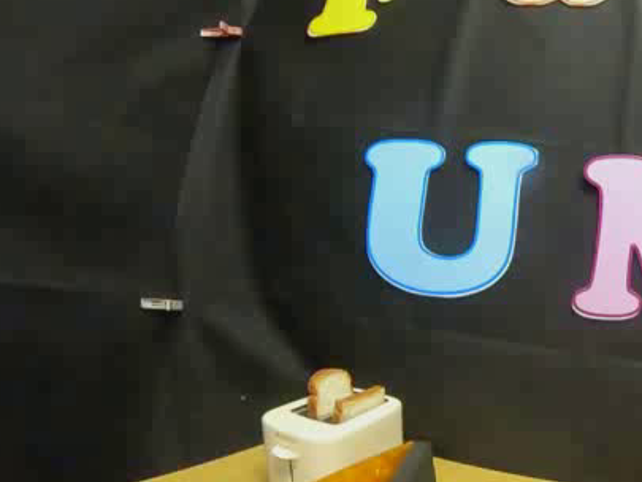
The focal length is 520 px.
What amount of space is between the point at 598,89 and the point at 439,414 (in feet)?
2.31

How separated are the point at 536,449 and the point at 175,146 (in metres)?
1.08

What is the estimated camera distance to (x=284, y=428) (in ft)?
2.06

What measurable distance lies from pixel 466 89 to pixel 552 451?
0.74 m

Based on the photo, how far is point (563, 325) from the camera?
738 millimetres

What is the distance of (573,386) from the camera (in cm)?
72.0

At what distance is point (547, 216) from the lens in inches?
30.34

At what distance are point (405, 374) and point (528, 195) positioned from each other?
1.381 ft

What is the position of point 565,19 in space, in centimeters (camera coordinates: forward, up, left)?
(79.4, 47.4, -40.4)

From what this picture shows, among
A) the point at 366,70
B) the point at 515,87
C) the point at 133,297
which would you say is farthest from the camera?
the point at 133,297

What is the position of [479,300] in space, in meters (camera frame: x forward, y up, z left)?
(0.824, -0.113, -0.258)

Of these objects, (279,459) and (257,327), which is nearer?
(279,459)

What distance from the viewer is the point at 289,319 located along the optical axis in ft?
3.58

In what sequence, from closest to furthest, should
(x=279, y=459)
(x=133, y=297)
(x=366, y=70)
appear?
(x=279, y=459), (x=366, y=70), (x=133, y=297)

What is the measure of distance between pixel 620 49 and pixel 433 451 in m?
0.89

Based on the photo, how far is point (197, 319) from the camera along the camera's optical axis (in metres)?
1.25

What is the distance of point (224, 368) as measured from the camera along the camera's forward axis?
1.22 meters

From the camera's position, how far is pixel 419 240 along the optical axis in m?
0.90

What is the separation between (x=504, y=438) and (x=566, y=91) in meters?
0.69

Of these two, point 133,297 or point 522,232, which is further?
point 133,297

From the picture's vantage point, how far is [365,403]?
68.4 centimetres

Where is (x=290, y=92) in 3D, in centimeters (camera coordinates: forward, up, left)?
(113.4, 36.7, 8.9)

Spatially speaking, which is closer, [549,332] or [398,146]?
[549,332]
